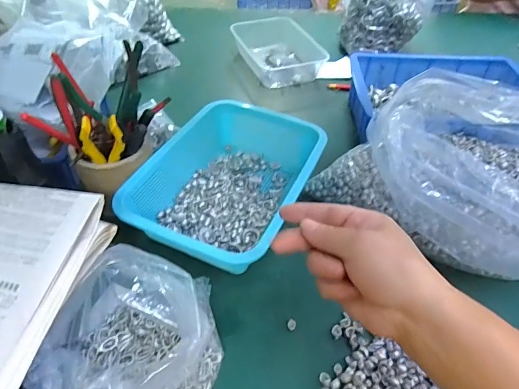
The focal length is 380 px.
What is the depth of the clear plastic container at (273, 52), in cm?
79.8
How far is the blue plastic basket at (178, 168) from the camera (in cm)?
50.9
